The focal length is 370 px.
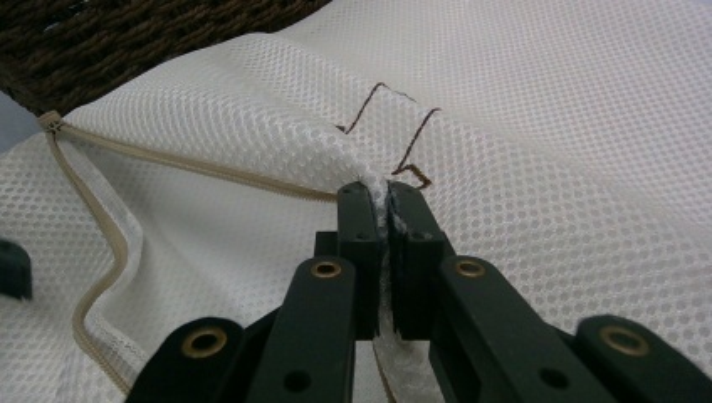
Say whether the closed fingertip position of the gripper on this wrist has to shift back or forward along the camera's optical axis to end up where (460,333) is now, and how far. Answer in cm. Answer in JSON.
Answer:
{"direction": "back", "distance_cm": 4.9}

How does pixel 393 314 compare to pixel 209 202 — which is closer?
pixel 393 314

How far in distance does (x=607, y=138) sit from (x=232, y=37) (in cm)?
22.6

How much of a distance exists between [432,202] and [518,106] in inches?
3.63

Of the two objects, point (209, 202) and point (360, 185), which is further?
point (209, 202)

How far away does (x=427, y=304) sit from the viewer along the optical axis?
8.0 centimetres

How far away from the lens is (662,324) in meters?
0.093

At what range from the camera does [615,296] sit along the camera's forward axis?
0.324 feet

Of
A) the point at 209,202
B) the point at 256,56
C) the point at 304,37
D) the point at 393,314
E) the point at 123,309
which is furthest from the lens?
the point at 304,37

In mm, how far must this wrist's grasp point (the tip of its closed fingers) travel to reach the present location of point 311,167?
30

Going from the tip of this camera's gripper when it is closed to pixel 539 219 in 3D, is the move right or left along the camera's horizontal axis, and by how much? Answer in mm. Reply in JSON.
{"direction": "right", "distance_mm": 51}

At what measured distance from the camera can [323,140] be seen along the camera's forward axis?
4.50 inches

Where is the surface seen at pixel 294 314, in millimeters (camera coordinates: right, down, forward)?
(-10, 19, 60)

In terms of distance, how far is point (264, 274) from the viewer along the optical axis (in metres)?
0.142

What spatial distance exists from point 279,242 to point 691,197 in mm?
173

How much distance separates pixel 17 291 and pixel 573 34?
1.011 feet

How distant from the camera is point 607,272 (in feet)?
0.337

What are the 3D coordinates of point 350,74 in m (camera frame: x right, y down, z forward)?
(-0.003, -0.066, 0.192)

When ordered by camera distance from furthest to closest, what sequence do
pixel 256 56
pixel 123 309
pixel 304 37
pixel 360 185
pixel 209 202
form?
pixel 304 37 > pixel 256 56 > pixel 209 202 > pixel 123 309 > pixel 360 185

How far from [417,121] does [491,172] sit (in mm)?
45

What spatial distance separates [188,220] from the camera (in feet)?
0.548

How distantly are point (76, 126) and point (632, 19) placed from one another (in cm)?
31.3

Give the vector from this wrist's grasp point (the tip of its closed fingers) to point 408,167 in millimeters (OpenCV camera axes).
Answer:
(15, -21, 48)

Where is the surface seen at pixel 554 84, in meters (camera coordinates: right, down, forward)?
(0.110, -0.064, 0.201)

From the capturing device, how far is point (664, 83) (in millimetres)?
190

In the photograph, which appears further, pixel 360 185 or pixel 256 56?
pixel 256 56

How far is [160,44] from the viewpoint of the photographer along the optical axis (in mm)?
210
